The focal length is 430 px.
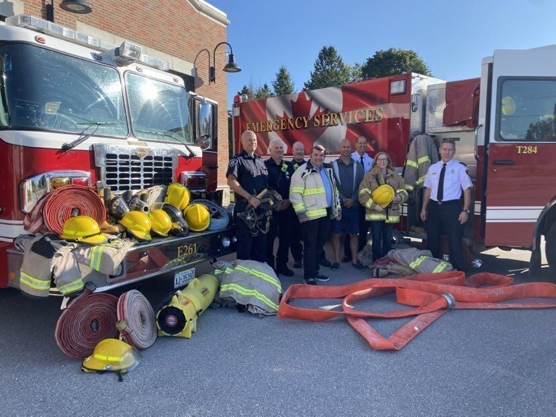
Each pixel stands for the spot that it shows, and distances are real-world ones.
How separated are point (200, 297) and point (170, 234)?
2.16 ft

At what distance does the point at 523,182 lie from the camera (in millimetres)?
4906

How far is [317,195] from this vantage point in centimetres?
496

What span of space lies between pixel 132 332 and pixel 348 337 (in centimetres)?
177

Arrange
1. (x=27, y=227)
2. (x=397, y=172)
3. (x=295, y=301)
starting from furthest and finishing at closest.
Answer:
(x=397, y=172) > (x=295, y=301) > (x=27, y=227)

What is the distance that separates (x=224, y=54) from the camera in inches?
561

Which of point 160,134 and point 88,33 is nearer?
point 160,134

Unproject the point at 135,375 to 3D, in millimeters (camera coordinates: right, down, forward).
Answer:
(-1011, 1180, 3014)

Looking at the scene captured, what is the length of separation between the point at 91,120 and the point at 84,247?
4.61 ft

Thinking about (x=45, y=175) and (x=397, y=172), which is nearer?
(x=45, y=175)

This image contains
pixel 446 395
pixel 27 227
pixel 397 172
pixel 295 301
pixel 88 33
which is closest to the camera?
pixel 446 395

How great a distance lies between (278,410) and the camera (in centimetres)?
255

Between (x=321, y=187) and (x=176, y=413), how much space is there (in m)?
3.07

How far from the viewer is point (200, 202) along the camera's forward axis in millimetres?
4828

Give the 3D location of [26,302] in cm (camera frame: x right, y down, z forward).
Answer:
(-270, 101, 456)

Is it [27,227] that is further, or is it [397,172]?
[397,172]

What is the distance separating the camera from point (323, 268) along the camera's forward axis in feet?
19.6

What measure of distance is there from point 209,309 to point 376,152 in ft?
11.6

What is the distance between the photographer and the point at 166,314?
11.8 feet

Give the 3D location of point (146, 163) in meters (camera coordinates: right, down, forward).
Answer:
(-1.36, -0.46, 4.38)

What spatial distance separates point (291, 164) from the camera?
572cm

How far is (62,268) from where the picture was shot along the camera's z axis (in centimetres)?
302

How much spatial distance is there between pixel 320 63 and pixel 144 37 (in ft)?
115
